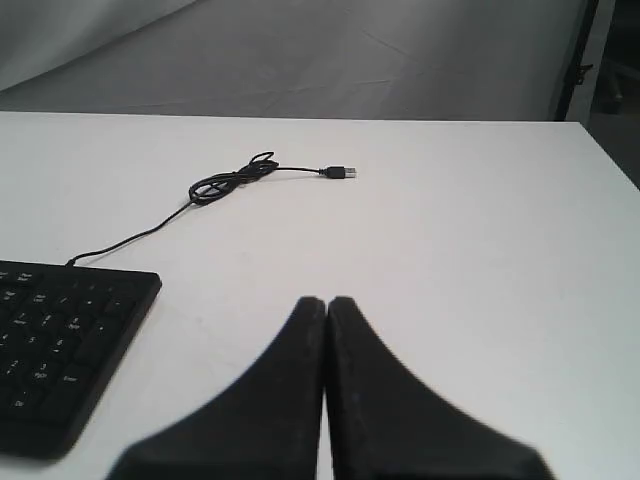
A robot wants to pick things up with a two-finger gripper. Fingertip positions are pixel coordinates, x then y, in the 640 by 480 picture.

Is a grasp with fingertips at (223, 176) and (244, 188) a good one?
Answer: Yes

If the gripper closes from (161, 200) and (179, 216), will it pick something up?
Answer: No

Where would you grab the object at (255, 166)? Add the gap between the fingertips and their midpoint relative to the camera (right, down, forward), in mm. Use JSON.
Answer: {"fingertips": [[231, 165], [270, 186]], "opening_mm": 70, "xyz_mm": [-76, -49, 541]}

